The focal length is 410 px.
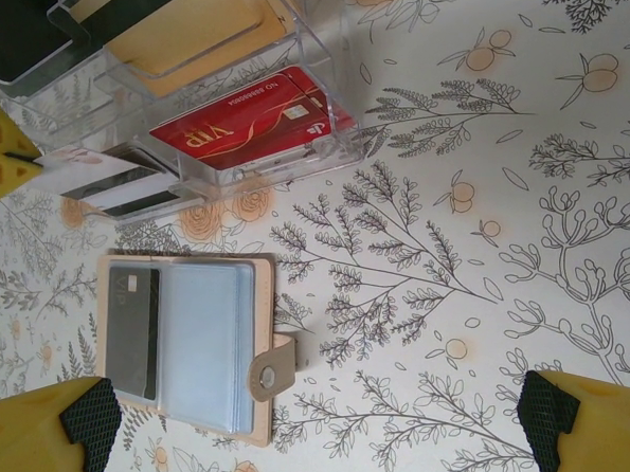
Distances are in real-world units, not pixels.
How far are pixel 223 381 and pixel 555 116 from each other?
21.3 centimetres

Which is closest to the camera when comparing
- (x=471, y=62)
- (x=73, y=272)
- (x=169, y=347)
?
(x=471, y=62)

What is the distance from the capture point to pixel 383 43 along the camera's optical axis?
20.8cm

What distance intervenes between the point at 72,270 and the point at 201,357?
16.5cm

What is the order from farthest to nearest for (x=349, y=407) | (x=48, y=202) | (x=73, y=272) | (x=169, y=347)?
(x=48, y=202), (x=73, y=272), (x=169, y=347), (x=349, y=407)

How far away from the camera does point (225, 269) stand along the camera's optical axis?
242 mm

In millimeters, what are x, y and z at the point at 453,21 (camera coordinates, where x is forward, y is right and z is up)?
(191, 64, 100)

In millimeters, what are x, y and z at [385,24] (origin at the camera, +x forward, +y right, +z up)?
(208, 36, 107)

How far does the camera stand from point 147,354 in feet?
0.889

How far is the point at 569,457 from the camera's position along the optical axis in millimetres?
78

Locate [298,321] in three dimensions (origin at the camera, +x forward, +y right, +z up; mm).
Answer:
(223, -9, -46)

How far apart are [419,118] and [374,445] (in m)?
0.158

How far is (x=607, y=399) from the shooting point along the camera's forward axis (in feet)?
0.241

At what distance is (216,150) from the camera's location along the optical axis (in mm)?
231

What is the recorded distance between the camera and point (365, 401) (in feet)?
0.663

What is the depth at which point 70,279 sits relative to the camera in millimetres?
337

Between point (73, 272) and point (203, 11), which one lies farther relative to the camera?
point (73, 272)

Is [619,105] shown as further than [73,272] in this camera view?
No

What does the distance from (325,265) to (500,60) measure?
0.125 meters

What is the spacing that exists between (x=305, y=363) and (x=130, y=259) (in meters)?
0.151

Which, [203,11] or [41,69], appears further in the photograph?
[41,69]

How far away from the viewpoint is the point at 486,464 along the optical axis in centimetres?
17.3
